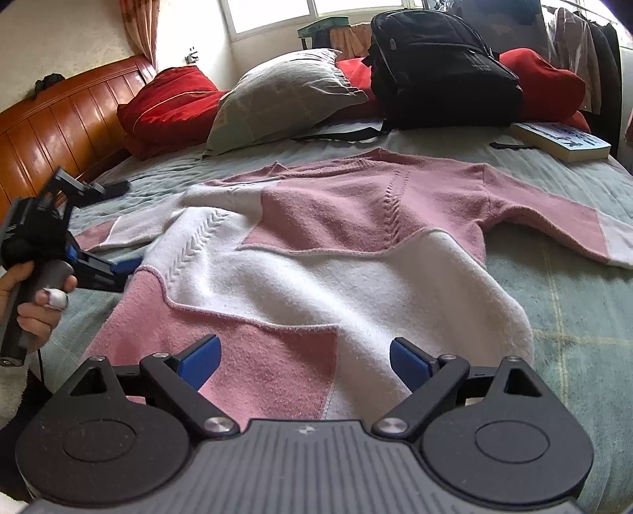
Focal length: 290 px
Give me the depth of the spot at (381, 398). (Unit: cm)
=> Approximately 16.7 centimetres.
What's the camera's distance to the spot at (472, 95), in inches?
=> Approximately 17.9 inches.
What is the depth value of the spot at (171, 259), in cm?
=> Approximately 29.2 centimetres.
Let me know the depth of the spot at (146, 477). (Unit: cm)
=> Approximately 3.5 centimetres.
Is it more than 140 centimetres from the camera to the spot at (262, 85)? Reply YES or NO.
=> NO.
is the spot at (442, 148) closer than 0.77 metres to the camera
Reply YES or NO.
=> YES.
